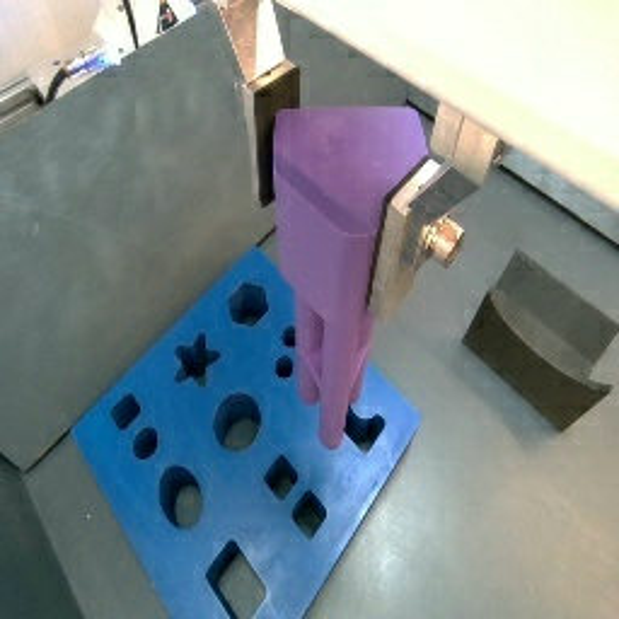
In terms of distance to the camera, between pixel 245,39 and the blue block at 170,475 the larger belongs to the blue block at 170,475.
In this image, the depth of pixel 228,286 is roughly 410 mm.
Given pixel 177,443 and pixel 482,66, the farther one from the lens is pixel 177,443.
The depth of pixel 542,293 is 425 mm.
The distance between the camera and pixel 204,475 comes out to 323 mm.
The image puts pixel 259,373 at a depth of 364 mm.
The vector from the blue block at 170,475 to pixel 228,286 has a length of 155 mm.
